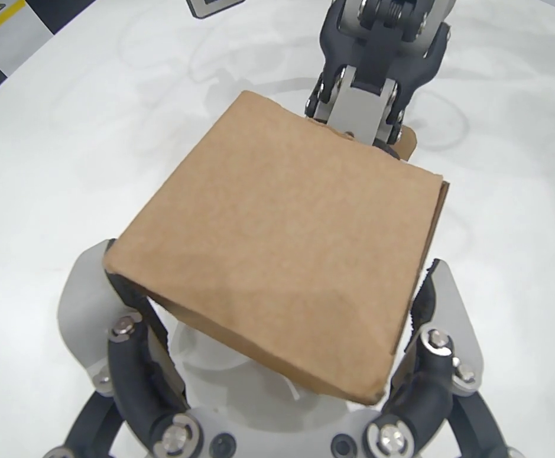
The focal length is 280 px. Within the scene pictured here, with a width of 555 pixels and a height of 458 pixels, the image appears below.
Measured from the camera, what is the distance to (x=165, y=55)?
247 millimetres

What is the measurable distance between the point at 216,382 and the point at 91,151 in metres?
0.169

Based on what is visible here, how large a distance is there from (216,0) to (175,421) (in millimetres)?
184

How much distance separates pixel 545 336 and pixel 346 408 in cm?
12.8

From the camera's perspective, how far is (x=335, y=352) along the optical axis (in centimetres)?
7.2

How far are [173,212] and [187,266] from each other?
1.9 centimetres

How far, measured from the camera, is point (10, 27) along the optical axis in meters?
1.384

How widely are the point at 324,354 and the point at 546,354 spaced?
0.163 m

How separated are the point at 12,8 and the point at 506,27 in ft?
7.490

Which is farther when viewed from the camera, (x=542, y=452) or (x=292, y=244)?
(x=542, y=452)

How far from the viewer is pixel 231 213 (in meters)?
0.090

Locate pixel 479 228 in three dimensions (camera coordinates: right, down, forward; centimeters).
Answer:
(13.5, -0.1, 18.2)

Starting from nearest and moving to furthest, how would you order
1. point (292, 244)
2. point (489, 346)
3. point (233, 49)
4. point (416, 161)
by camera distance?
point (292, 244) → point (489, 346) → point (416, 161) → point (233, 49)

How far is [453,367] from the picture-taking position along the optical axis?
0.239ft

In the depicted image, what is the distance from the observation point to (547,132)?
0.238 metres

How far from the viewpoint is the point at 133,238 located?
8.8cm

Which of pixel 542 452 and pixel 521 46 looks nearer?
pixel 542 452

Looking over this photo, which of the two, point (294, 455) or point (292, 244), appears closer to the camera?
point (294, 455)

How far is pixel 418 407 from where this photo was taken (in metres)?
0.062

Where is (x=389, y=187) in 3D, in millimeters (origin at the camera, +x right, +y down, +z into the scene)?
(37, -14, 94)

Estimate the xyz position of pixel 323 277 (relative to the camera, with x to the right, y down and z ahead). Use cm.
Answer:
(1.3, 1.4, 8.1)

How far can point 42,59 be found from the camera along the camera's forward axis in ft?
0.781

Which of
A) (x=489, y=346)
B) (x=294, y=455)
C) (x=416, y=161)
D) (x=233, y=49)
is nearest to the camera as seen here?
(x=294, y=455)
